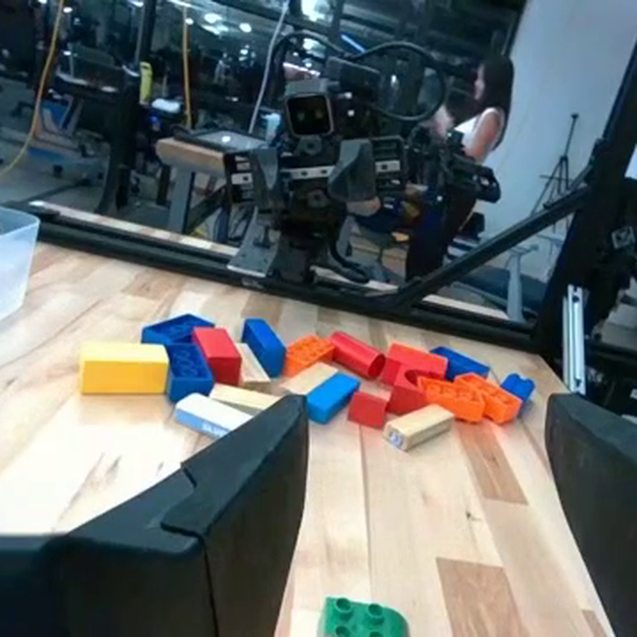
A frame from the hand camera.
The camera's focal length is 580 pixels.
1. how much do we shift the wrist sideways to center the fingers on the small blue block near [259, 337]
[a] left 10.6 centimetres
[b] right 10.6 centimetres
a
2. What's the range from the camera to the small blue block near [259, 337]?
[a] 33.3 centimetres
[b] 47.7 centimetres
b
